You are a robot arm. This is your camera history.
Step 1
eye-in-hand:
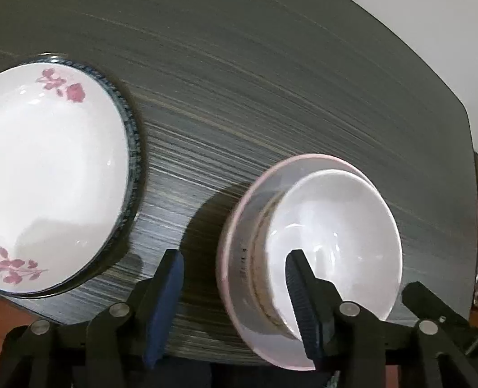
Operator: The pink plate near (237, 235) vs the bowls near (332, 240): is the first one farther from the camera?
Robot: no
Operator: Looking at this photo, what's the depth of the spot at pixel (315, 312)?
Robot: 79 millimetres
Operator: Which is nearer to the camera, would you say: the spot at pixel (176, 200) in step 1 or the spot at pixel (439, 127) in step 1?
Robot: the spot at pixel (176, 200) in step 1
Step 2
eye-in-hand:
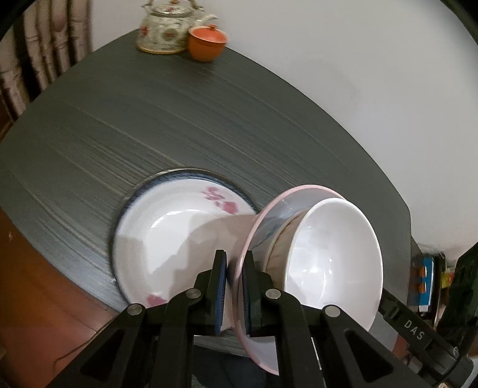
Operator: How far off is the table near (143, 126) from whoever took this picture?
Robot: 265 millimetres
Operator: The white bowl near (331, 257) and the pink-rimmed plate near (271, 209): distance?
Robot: 91 millimetres
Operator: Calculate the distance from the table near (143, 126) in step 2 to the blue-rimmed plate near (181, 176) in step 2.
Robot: 124 millimetres
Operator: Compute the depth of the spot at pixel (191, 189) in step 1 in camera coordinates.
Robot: 243 millimetres
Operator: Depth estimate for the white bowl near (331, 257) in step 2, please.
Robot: 161 millimetres
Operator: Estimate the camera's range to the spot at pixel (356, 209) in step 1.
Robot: 185 millimetres
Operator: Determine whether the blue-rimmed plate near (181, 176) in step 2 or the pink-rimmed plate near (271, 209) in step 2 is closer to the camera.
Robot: the pink-rimmed plate
